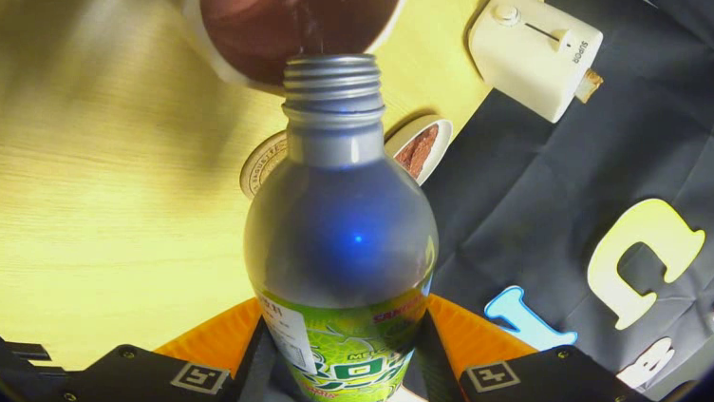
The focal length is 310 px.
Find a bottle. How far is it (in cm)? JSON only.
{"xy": [341, 222], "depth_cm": 7.9}
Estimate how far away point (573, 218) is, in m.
0.554
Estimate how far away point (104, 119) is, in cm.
16.5
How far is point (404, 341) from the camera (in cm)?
10.2
